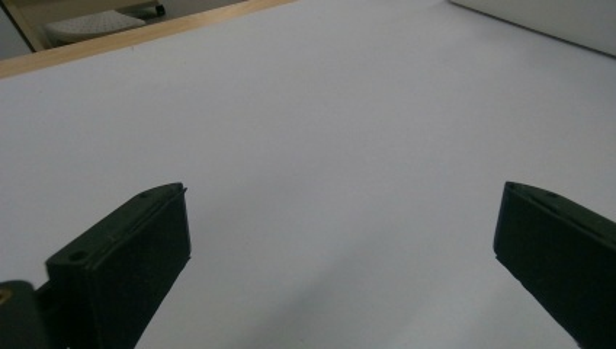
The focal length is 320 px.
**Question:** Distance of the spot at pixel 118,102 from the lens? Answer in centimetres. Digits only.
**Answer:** 26

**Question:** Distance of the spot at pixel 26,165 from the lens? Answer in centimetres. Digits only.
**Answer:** 21

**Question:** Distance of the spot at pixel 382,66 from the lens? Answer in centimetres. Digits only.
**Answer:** 31

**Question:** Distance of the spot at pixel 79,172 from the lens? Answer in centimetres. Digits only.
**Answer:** 21

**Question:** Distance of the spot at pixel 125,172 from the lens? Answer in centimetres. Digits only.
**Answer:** 21

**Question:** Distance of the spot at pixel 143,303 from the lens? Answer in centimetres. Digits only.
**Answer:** 7

